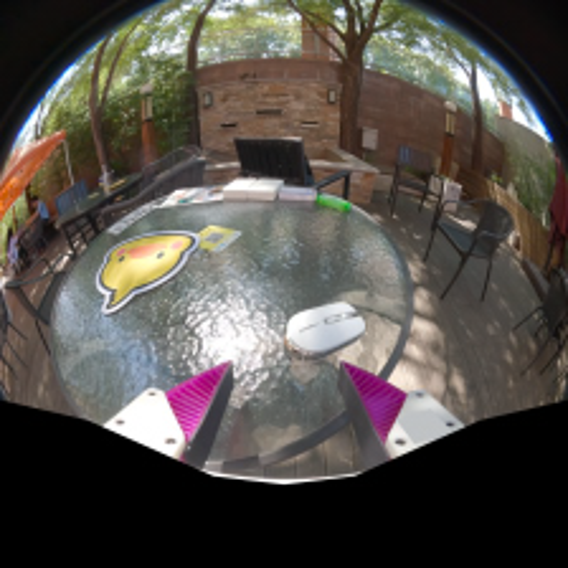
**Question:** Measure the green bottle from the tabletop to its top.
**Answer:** It's 2.1 centimetres tall.

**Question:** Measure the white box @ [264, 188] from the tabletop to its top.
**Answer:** I'd say 3.2 centimetres.

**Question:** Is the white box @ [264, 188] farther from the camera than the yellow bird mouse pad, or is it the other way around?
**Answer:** The white box lies farther out.

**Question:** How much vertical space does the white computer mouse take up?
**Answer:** It's 2.3 centimetres tall.

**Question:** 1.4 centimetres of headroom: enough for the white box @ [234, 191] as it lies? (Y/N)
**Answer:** N.

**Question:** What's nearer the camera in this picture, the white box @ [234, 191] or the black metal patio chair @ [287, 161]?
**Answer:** It's the white box.

